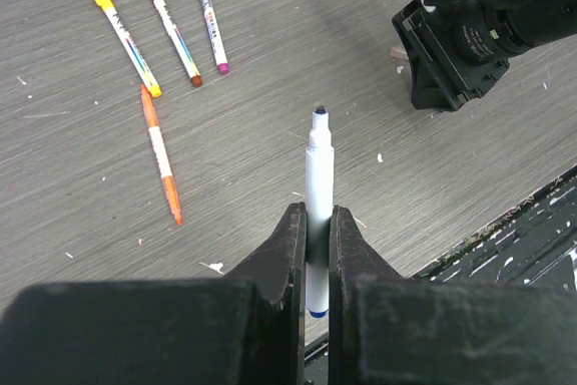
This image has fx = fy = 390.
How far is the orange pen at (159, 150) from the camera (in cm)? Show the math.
Real size ≈ 13.4 cm
Edge pixels: (142, 86), (180, 224)
Apparent size = √((180 − 142)² + (224 − 86)²) = 143 px
Distance from the camera = focal length × real size / apparent size = 390 × 13.4 / 143 = 36.5 cm
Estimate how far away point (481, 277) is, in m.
0.39
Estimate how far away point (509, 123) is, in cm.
44.2
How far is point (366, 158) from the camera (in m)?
0.40
